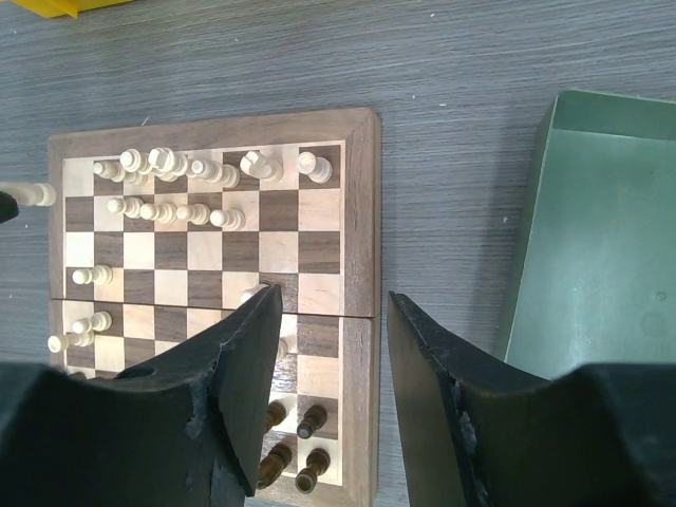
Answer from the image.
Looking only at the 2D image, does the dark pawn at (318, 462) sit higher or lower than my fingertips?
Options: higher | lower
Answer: lower
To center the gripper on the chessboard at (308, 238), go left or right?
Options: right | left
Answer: left
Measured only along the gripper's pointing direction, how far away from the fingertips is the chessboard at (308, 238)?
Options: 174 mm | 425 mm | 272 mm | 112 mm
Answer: 112 mm
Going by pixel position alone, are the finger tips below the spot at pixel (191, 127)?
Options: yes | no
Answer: yes
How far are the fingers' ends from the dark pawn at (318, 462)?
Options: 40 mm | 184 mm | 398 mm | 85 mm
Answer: 184 mm
